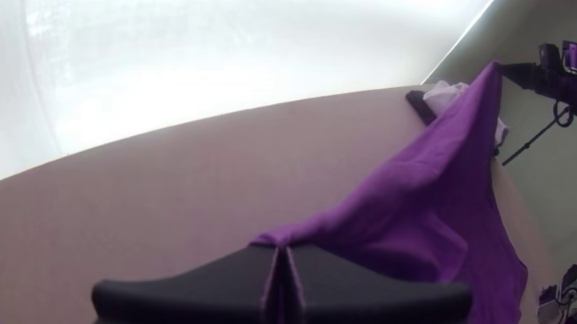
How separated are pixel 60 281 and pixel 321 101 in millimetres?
400

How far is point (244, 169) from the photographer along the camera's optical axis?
0.943 ft

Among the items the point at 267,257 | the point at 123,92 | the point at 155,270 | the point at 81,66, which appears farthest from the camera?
the point at 123,92

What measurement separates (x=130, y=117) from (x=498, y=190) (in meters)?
0.803

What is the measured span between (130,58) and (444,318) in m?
0.384

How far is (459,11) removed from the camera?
690 millimetres

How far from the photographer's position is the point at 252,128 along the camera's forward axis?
324 millimetres

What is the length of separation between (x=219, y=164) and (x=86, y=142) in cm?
25.0

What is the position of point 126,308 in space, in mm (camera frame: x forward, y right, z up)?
(35, -27, -24)

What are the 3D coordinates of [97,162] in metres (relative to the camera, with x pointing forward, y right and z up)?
(0.221, -0.184, 0.001)

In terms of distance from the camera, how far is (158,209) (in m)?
0.225

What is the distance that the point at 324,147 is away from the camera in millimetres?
356

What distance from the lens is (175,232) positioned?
22.0 cm

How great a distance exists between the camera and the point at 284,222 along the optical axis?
27.0 centimetres

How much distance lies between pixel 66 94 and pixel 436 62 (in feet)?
3.901

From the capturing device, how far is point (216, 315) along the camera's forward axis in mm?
36

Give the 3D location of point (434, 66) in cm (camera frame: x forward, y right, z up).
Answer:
(99.3, 61.2, 40.5)

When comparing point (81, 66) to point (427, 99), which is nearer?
point (81, 66)

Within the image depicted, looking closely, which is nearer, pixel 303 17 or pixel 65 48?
pixel 65 48

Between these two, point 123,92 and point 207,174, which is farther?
point 123,92

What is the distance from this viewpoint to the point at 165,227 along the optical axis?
21.9 centimetres

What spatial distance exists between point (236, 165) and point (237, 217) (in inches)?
2.32

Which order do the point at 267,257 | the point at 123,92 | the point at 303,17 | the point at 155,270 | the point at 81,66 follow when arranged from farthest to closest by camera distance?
the point at 303,17
the point at 123,92
the point at 81,66
the point at 155,270
the point at 267,257
